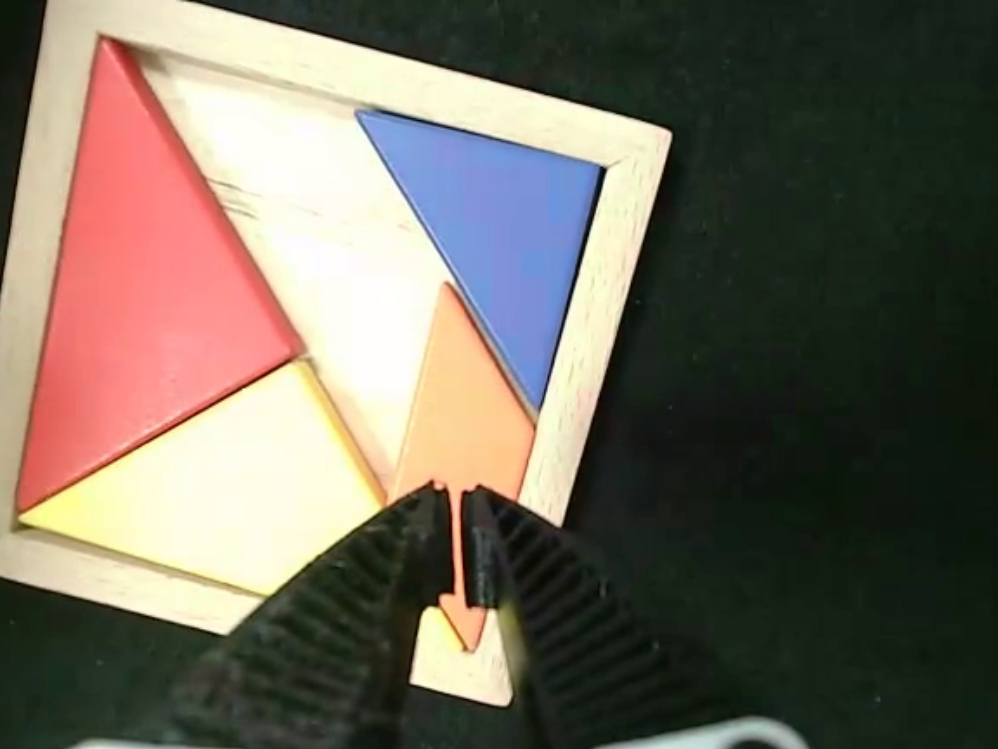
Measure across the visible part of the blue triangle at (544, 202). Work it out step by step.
True size ≈ 3.5 cm
Opposite edges: (445, 261), (599, 170)
Size in pixels = √((599 − 445)² + (261 − 170)²) = 179 px
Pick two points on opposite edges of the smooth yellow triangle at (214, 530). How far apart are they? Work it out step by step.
True size ≈ 3.8 cm
Opposite edges: (161, 436), (249, 590)
Size in pixels = √((249 − 161)² + (590 − 436)²) = 177 px
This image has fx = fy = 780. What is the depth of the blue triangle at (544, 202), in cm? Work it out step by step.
Distance from the camera = focal length × true size / size in pixels = 780 × 3.5 / 179 = 15.3 cm
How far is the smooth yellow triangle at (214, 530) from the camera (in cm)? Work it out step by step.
Distance from the camera = focal length × true size / size in pixels = 780 × 3.8 / 177 = 16.7 cm
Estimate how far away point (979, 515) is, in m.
0.163
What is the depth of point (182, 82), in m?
0.159
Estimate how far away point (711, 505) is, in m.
0.165
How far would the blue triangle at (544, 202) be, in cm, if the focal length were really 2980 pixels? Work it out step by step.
Distance from the camera = focal length × true size / size in pixels = 2980 × 3.5 / 179 = 58.3 cm
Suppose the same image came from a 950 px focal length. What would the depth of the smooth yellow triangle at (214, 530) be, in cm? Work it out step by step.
Distance from the camera = focal length × true size / size in pixels = 950 × 3.8 / 177 = 20.4 cm
